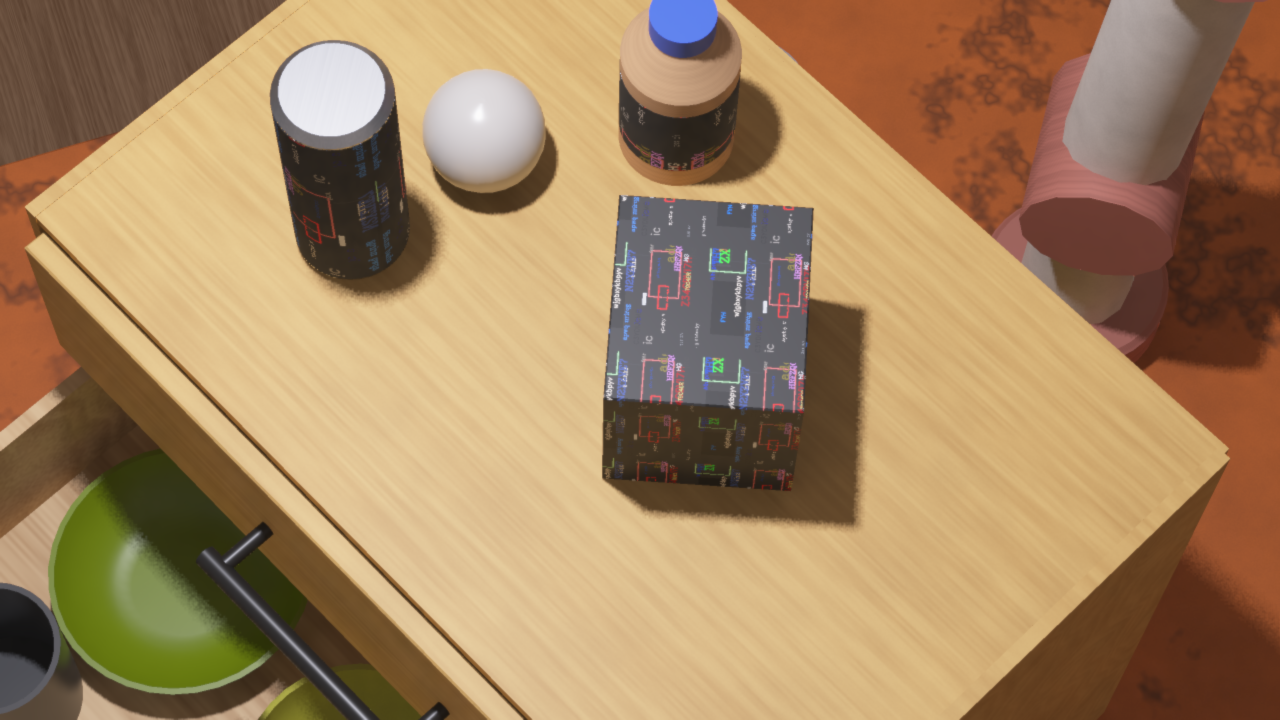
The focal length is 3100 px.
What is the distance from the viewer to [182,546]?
161.4 cm

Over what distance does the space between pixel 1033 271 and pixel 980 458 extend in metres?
0.394

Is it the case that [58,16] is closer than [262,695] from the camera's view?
No

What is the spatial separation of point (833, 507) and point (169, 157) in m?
0.352

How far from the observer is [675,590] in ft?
4.465

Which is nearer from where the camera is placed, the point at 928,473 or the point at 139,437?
the point at 928,473

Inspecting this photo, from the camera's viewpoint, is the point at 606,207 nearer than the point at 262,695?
Yes

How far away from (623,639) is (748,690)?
5.9 centimetres

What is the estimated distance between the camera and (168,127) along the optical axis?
4.763 feet

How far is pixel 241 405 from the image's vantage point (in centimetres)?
139.4

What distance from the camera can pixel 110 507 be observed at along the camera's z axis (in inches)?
63.39

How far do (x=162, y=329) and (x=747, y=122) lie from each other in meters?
0.290

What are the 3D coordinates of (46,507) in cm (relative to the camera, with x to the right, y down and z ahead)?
(-31.2, 7.7, 162.6)

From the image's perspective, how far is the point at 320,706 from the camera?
61.56 inches

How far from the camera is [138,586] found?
160.5 cm

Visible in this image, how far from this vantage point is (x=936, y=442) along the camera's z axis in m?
1.392

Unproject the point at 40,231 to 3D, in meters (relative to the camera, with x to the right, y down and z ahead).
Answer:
(-0.280, -0.060, 1.445)
